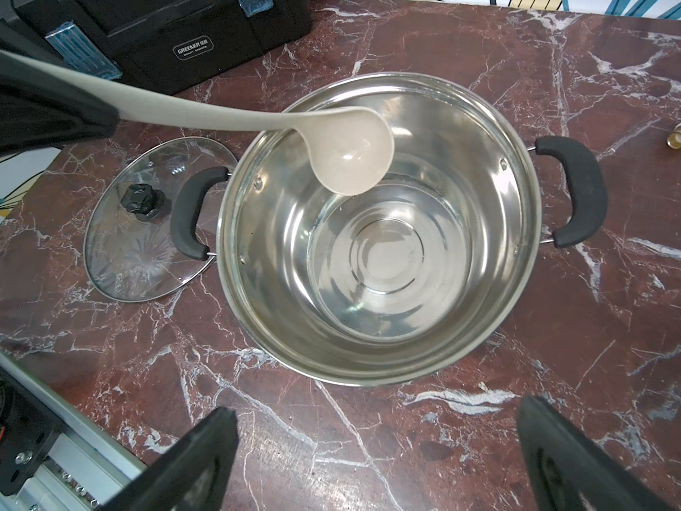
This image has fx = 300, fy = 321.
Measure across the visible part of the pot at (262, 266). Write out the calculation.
Physical size: about 25.4 cm
Opposite edges: (260, 346), (498, 113)
Size in pixels = sqrt((498 - 260)^2 + (346 - 113)^2) = 333 px
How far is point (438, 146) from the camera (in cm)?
30.3
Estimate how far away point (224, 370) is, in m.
0.330
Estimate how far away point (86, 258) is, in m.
0.420
